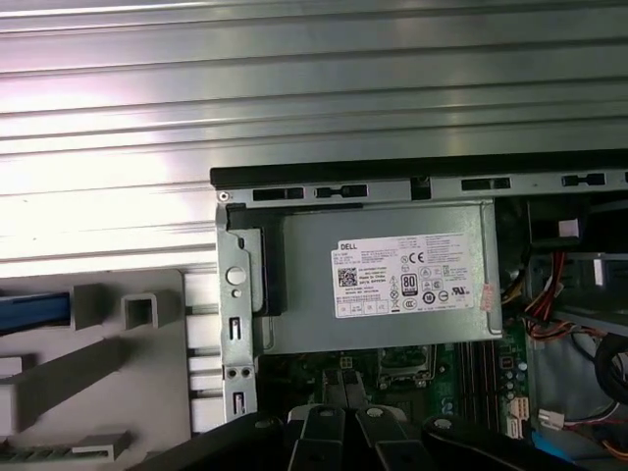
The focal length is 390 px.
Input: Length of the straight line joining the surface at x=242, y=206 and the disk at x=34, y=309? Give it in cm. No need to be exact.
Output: 20 centimeters
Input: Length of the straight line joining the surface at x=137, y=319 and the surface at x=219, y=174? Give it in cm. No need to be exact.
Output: 20 centimeters
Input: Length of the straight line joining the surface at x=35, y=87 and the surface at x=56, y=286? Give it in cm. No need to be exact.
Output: 19 centimeters
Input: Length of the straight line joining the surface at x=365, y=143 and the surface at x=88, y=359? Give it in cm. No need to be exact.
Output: 31 centimeters
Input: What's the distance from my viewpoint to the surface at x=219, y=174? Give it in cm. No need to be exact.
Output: 20 centimeters
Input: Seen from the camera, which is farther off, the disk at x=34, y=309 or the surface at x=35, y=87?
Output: the surface at x=35, y=87
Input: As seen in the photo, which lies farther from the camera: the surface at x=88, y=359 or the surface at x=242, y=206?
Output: the surface at x=88, y=359
